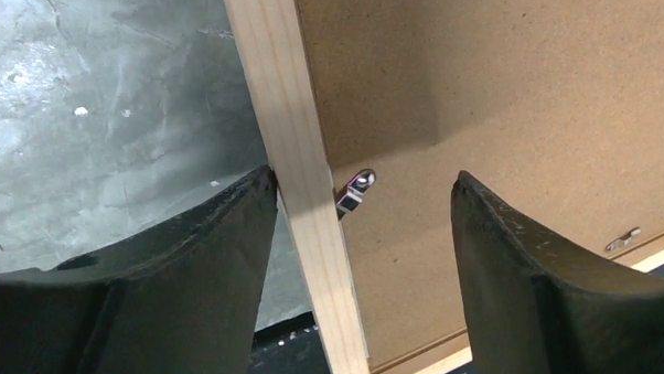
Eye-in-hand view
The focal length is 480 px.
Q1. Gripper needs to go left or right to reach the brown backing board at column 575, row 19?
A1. Right

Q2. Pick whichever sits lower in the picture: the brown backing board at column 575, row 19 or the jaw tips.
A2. The jaw tips

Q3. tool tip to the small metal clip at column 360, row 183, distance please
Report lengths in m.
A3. 0.014 m

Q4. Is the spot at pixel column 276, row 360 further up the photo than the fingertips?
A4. No

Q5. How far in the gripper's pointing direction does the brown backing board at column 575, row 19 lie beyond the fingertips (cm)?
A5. 5.1 cm

